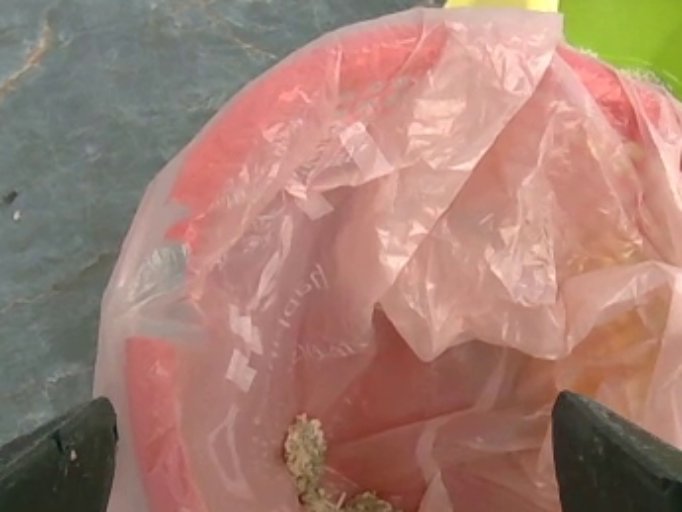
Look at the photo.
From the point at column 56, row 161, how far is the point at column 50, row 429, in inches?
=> approx. 14.0 inches
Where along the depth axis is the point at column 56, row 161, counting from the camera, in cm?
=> approx. 45.1 centimeters
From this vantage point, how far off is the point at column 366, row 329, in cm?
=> approx. 33.9 centimeters
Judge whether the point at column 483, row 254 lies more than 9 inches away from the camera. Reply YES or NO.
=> YES
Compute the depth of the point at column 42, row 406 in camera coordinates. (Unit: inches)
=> approx. 15.6 inches
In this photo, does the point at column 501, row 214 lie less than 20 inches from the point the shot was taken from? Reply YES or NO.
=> YES
